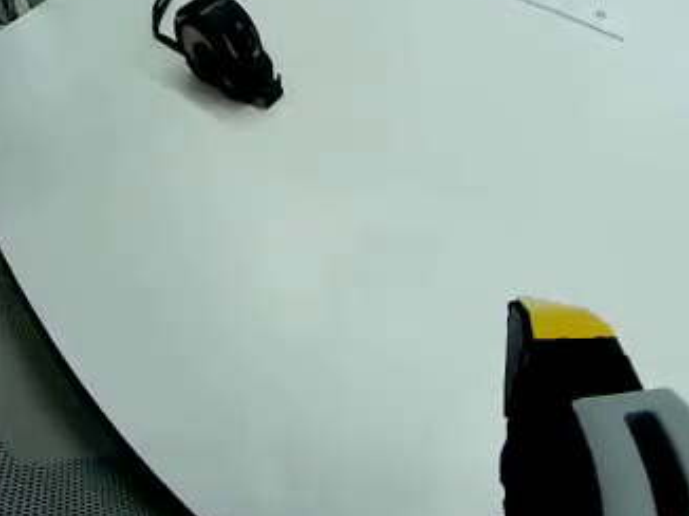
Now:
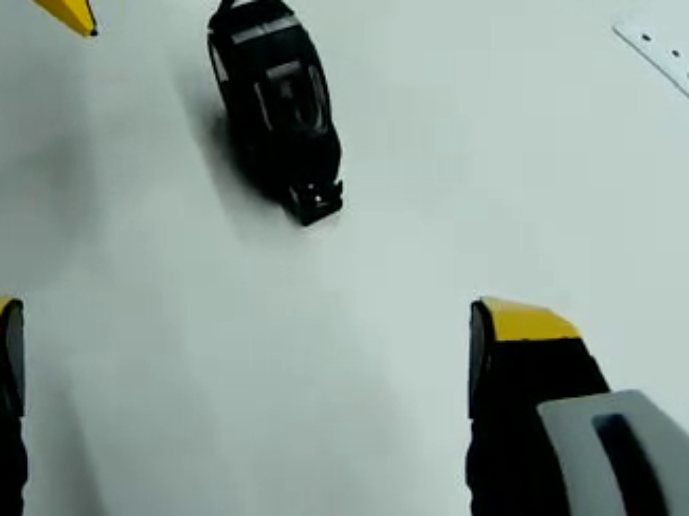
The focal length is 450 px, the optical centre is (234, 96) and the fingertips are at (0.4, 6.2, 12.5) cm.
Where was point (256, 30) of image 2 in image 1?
[211, 6]
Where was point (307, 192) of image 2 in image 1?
[262, 88]
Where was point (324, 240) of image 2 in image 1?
[281, 111]
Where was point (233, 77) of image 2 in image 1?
[207, 35]
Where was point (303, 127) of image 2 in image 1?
[249, 54]
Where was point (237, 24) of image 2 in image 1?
[200, 6]
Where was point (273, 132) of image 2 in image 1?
[239, 58]
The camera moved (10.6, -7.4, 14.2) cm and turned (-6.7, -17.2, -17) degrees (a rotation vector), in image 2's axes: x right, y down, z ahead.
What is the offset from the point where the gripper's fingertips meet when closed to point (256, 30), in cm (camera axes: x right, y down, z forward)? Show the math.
Match in image 1: (211, 6)
Lens distortion: small
Without the rotation = (211, 6) rotated by (6.7, 17.2, 17) degrees = (386, -37)
Parallax in x = 386 - 256 = 130 px
Pixels from centre = 386 - 234 = 152 px
Depth = (focal length · move right - pixels from centre · move ahead) / parallax = (450 · 10.6 - 152 · 14.2) / 130 = (4770 - 2158.4) / 130 = 2611.6 / 130 = 20.1 cm
Right of the camera = (x - centre x) · depth / focal length = (256 - 234) · 20.1 / 450 = 1.0 cm
Down from the camera = (y - centre y) · depth / focal length = (30 - 96) · 20.1 / 450 = -2.9 cm
From the fingertips = (right, down, depth) - fingertips = (1.0, -2.9, 20.1) - (0.4, 6.2, 12.5) = (0.6, -9.1, 7.6) cm
Between the fingers? no
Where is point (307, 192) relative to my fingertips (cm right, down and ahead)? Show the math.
Match in image 1: (262, 88)
Lens distortion: small
Without the rotation = (262, 88) rotated by (6.7, 17.2, 17) degrees = (413, 63)
Parallax in y = 63 - 192 = -129 px
Pixels from centre = 63 - 96 = -33 px
Depth = (focal length · move down - pixels from centre · move ahead) / parallax = (450 · (-7.4) - (-33) · 14.2) / (-129) = (-3330 - (-468.6)) / (-129) = -2861.4 / (-129) = 22.2 cm
Right of the camera ≈ 3.7 cm
Down from the camera ≈ 4.9 cm
From the fingertips = (right, down, depth) - fingertips = (3.7, 4.9, 22.2) - (0.4, 6.2, 12.5) = (3.3, -1.3, 9.7) cm
Between the fingers? no
